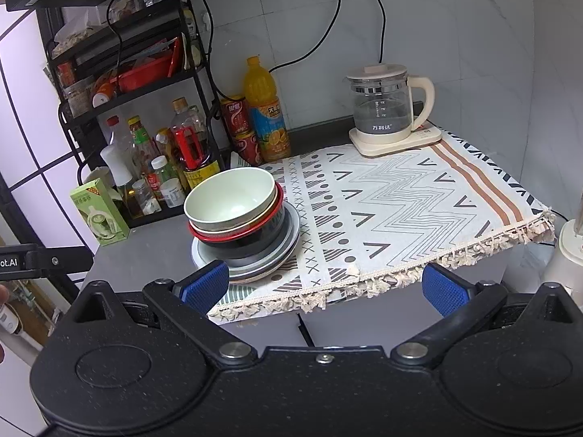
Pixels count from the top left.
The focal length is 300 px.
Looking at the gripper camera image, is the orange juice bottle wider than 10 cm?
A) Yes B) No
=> B
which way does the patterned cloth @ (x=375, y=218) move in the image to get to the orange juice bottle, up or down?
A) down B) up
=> B
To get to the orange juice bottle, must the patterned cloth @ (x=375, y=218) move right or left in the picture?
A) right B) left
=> B
